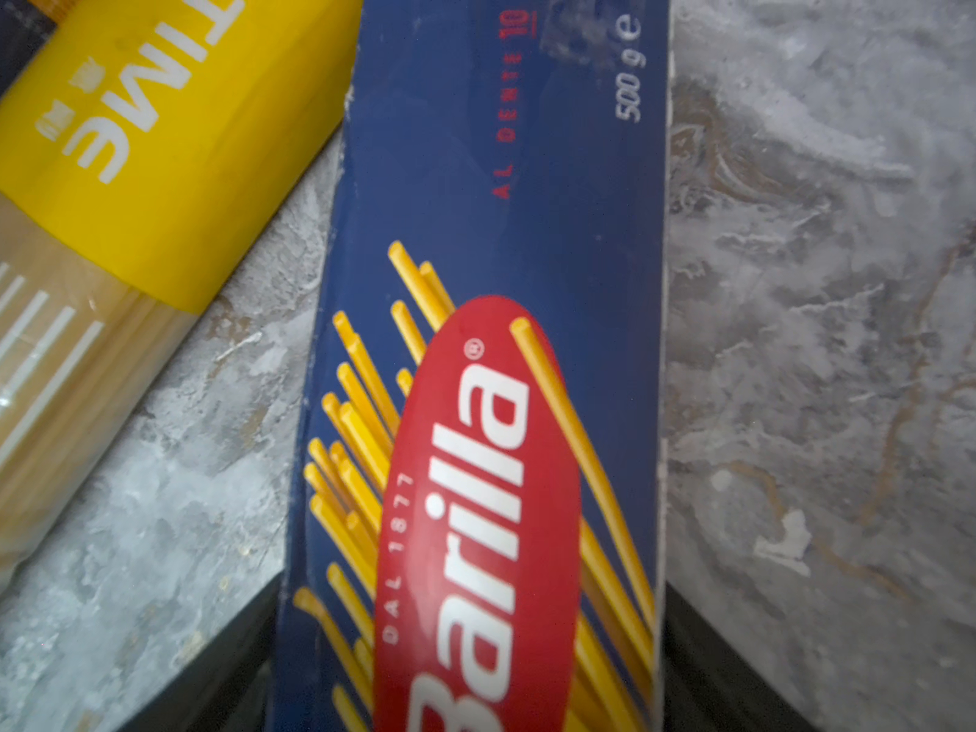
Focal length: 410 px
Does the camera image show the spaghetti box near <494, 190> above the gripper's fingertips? yes
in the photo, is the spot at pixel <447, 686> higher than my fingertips no
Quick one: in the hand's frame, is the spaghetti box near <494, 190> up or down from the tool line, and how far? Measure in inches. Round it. up 3
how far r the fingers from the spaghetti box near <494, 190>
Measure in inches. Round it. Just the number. 3
